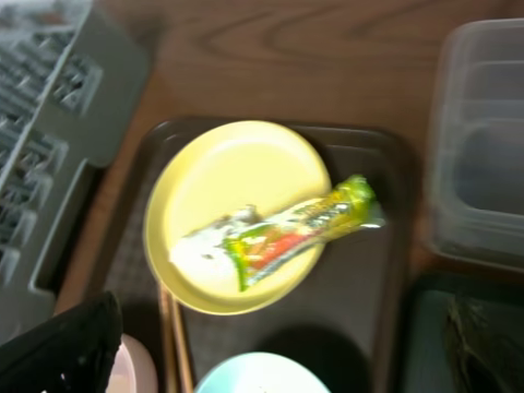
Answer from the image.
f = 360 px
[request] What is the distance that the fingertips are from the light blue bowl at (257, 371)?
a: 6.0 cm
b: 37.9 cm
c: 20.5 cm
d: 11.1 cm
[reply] c
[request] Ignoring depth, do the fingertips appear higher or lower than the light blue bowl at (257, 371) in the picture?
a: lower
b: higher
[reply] b
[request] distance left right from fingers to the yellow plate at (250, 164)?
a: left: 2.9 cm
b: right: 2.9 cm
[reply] a
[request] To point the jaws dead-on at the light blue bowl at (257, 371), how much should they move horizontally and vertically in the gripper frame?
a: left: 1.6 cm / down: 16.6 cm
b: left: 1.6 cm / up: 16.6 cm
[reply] a
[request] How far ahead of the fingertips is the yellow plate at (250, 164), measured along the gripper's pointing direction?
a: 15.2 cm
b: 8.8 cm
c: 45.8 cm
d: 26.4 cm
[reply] d
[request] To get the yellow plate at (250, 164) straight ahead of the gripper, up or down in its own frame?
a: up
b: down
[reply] b
